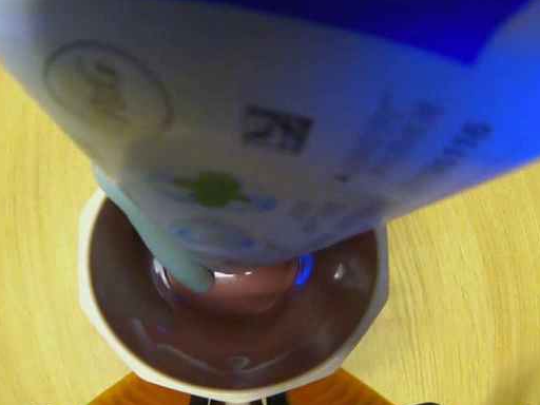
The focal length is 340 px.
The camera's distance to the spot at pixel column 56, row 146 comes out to 28.2cm.
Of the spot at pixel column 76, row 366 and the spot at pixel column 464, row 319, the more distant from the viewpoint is the spot at pixel column 464, row 319.
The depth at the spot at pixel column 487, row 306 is 31.6cm.
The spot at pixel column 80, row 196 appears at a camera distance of 27.8cm.
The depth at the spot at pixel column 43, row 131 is 28.2cm.
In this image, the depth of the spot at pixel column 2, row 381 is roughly 22.9cm.
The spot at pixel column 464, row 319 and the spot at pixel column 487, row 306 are 3.9cm apart.
